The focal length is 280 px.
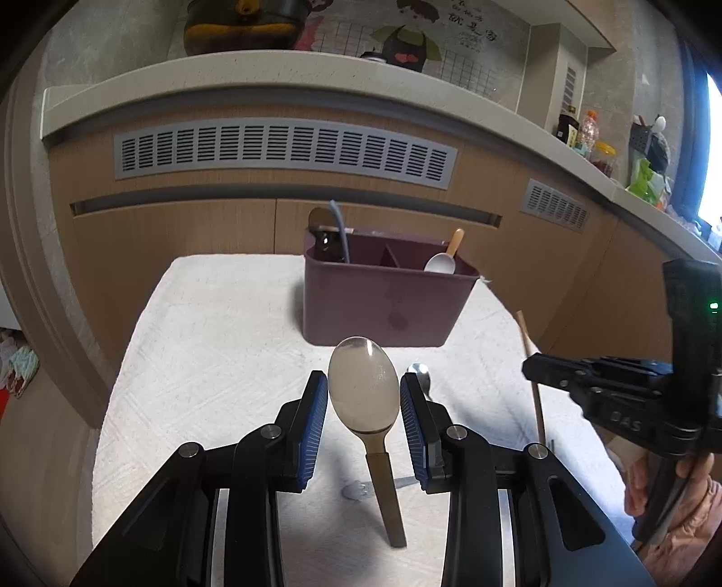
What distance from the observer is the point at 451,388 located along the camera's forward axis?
28.6 centimetres

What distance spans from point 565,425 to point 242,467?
36.2cm

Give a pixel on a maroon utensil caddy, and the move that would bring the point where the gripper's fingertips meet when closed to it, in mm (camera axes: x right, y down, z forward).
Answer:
(384, 307), offset (23, -33, 154)

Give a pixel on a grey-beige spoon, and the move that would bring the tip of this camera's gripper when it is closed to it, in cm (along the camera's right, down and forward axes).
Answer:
[363,393], offset (0.1, 0.6, -0.6)

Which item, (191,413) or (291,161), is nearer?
(191,413)

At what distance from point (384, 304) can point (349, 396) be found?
0.166 m

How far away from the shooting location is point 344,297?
0.884 ft

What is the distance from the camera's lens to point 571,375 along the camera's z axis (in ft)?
0.473

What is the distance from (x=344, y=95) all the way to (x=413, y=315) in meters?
0.335

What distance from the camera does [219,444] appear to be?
0.189 meters

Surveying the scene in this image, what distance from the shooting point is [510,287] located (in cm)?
64.2

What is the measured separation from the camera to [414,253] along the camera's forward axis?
336mm

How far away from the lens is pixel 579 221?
1.832 ft

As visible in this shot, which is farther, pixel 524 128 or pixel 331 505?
pixel 524 128

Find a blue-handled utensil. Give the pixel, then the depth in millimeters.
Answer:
[343, 229], 291 millimeters

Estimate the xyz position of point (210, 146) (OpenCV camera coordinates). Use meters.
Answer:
(-0.229, -0.242, 0.325)

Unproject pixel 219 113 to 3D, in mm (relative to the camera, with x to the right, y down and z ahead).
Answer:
(-211, -285, 299)

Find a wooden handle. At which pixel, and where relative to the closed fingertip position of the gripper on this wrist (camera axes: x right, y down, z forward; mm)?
(455, 241), offset (119, -115, 200)

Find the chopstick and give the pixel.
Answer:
(534,384)

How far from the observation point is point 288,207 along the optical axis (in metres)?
0.423

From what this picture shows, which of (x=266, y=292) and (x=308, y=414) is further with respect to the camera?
(x=266, y=292)

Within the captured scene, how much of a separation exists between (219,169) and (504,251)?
0.594 m
